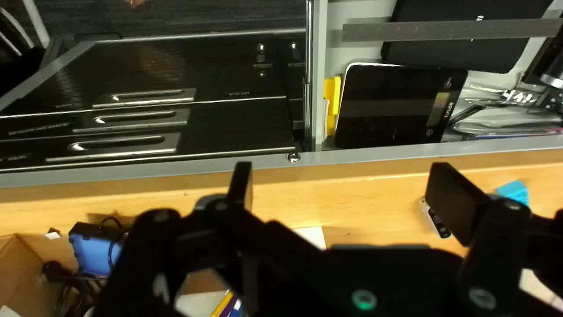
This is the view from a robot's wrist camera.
What distance is there between the surface at (x=391, y=96) and the surface at (x=334, y=171) (inches)?

6.6

Which has more distance from the camera: the surface at (x=504, y=81) or the surface at (x=461, y=229)?

surface at (x=504, y=81)

Check if the surface at (x=334, y=171) is closer to camera than the surface at (x=323, y=133). (yes/no)

Yes.

I'd like the distance from the camera to the surface at (x=315, y=41). Answer in inches.

17.2

More than 9 inches between the camera and the surface at (x=395, y=80)? (yes/no)

Yes.

Give me the range from the camera to the surface at (x=391, y=96). Answer in inches.

20.6

